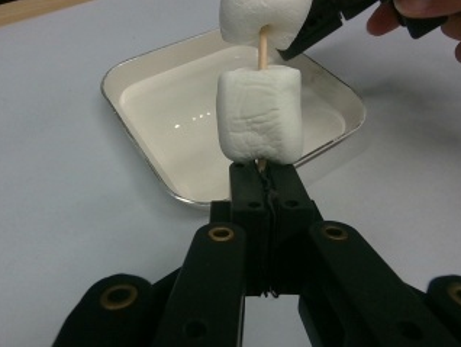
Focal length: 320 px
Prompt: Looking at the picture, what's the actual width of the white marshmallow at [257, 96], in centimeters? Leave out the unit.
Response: 2.6

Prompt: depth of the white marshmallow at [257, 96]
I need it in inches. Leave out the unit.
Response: 3.8

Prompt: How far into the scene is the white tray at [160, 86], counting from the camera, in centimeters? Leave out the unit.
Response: 25.3

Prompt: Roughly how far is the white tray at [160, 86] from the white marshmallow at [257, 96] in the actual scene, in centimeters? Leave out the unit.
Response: 17.7

